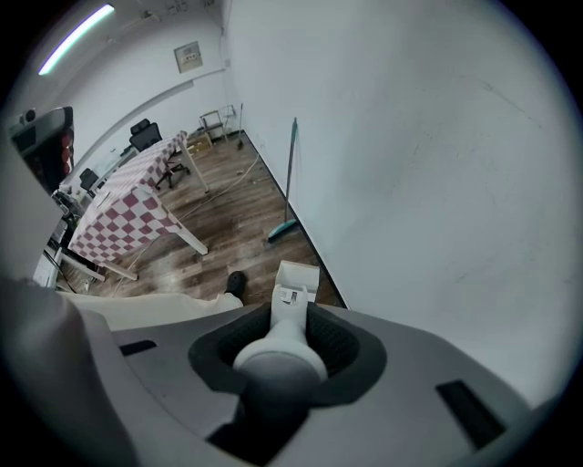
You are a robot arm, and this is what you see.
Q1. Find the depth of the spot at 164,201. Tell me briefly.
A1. Along the camera's viewing axis, the spot at 164,201 is 150.3cm out.

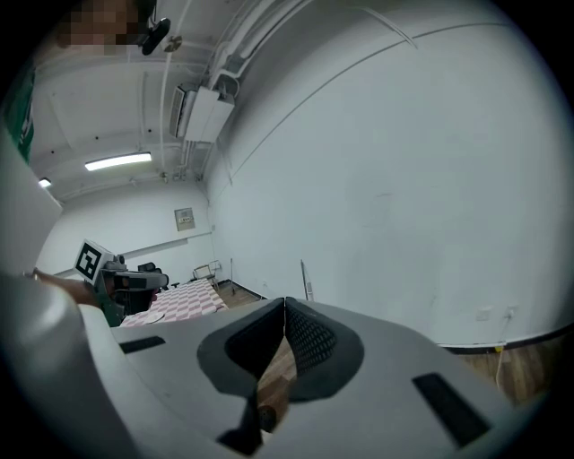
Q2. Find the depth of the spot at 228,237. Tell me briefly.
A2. Along the camera's viewing axis, the spot at 228,237 is 265.5cm out.

